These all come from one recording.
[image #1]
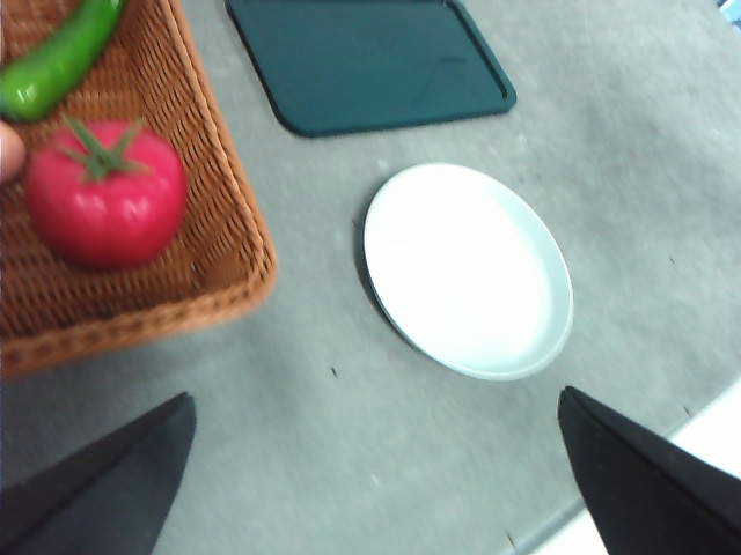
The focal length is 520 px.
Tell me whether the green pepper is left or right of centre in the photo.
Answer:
Left.
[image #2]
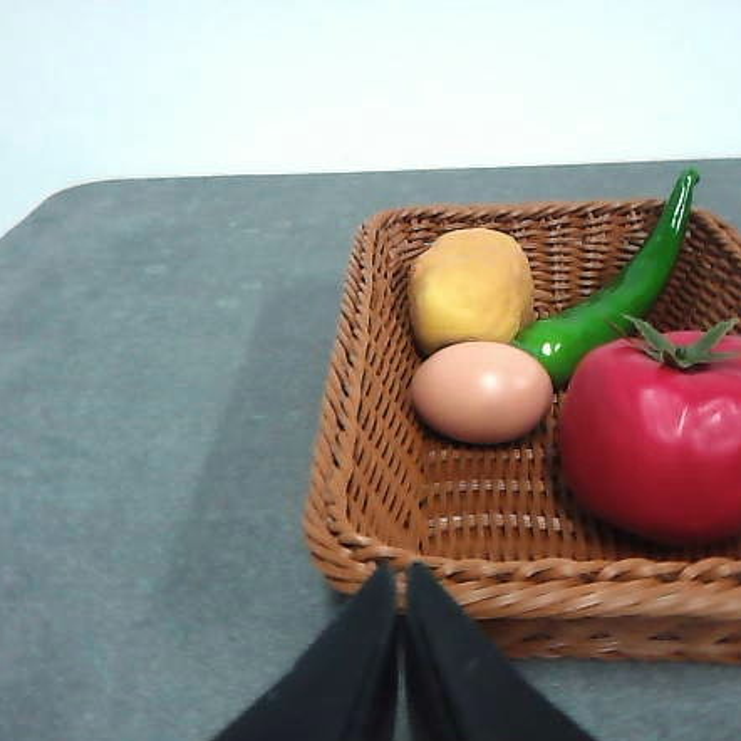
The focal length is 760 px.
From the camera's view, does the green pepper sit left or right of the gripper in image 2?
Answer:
Right.
